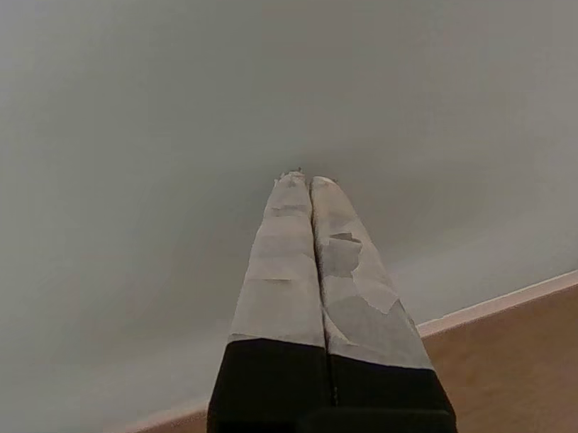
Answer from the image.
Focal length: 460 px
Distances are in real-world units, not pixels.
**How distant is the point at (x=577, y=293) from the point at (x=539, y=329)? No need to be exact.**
About 3 inches.

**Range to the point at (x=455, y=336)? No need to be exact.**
About 26 inches.

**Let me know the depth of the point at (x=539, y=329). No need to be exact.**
About 25 inches.

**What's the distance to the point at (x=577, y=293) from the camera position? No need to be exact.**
About 25 inches.

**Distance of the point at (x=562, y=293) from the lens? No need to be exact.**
About 26 inches.

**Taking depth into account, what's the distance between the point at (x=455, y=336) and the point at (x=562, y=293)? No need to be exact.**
About 6 inches.

